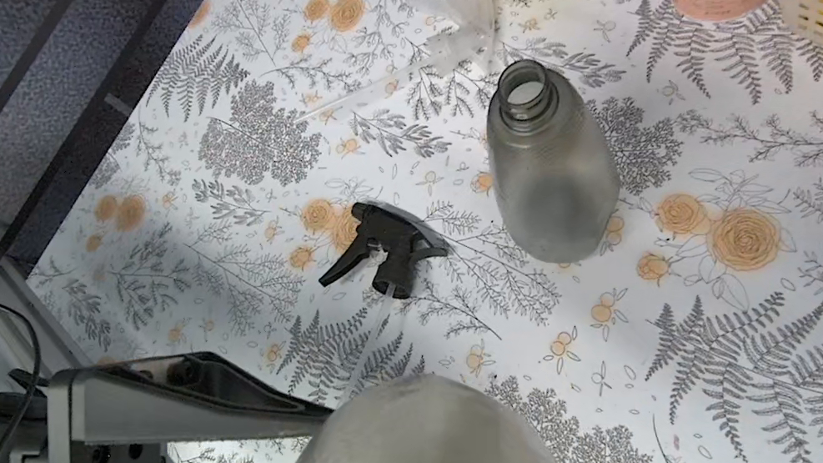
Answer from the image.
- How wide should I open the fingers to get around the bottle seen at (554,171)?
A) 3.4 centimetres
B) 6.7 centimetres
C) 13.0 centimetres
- B
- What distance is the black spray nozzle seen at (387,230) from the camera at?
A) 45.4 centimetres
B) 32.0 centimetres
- A
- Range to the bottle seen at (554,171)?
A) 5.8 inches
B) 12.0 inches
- B
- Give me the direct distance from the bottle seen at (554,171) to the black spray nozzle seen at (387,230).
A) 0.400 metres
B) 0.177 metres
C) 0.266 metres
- B
